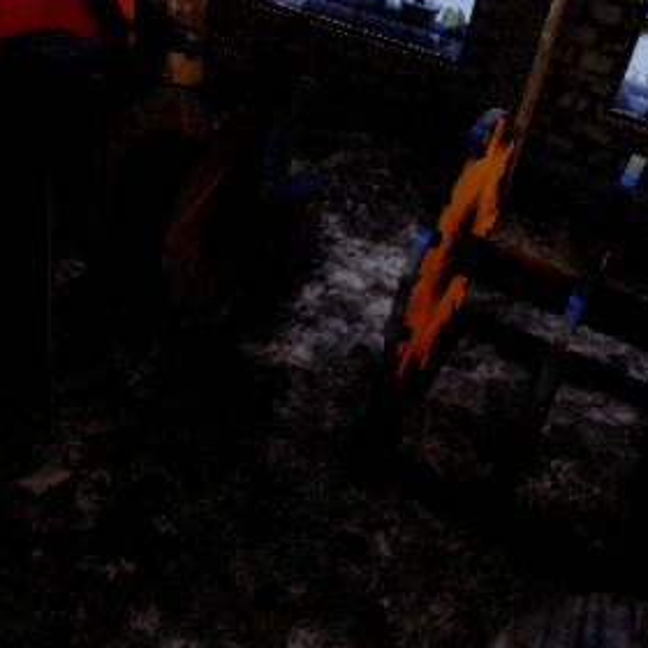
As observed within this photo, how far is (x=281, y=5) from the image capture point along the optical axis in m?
8.80

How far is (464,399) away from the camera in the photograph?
561cm

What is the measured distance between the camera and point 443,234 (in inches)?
175

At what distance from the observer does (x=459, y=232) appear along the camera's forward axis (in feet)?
15.6

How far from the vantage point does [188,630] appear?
385cm

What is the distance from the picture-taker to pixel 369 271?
22.7ft

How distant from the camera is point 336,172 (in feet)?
27.1

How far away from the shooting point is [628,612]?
3.40 metres

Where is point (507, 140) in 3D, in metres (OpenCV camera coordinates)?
(1.26, -1.26, 4.82)

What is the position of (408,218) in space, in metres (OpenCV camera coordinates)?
(0.94, -1.16, 7.81)

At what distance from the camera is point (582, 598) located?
3.43m
